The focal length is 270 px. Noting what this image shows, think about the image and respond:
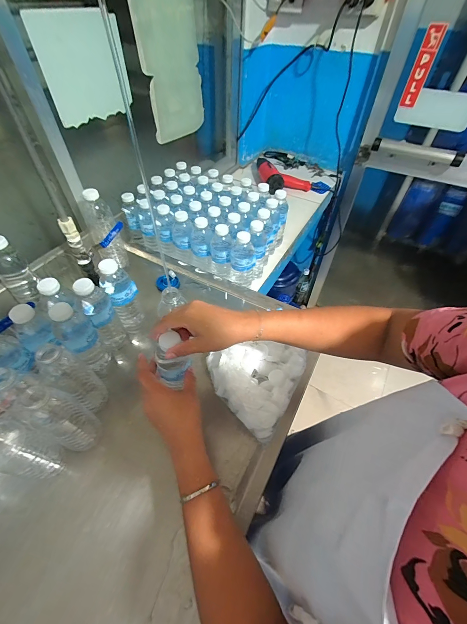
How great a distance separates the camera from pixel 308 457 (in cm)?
40.4

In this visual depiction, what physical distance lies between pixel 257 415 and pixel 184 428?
0.134 meters

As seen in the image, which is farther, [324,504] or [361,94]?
[361,94]

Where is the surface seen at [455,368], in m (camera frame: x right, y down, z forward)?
(0.237, 0.061, 0.287)

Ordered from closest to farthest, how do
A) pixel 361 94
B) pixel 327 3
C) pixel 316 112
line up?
pixel 327 3, pixel 361 94, pixel 316 112

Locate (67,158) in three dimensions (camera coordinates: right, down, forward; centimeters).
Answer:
(-35.9, -33.1, 58.3)

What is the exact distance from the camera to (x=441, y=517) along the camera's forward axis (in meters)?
0.178

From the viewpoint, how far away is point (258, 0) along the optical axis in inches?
34.08

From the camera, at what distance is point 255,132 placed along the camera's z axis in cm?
125.8

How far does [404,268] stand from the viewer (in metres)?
2.138

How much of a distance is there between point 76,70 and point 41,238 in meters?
0.358

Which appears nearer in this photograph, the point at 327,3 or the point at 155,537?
the point at 155,537

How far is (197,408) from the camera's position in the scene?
37.7 centimetres

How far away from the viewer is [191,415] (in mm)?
369

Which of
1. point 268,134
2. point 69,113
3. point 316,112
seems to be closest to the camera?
point 69,113

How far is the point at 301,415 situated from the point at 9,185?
1.406 m

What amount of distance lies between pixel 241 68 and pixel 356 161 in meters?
0.549

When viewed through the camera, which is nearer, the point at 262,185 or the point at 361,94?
the point at 262,185

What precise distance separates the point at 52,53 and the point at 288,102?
37.08 inches

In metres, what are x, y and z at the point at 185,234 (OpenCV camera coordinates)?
(-0.126, -0.199, 0.702)

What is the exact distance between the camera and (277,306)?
65.2 centimetres

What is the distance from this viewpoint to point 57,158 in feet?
1.891

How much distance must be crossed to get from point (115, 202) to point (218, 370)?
56.3 centimetres
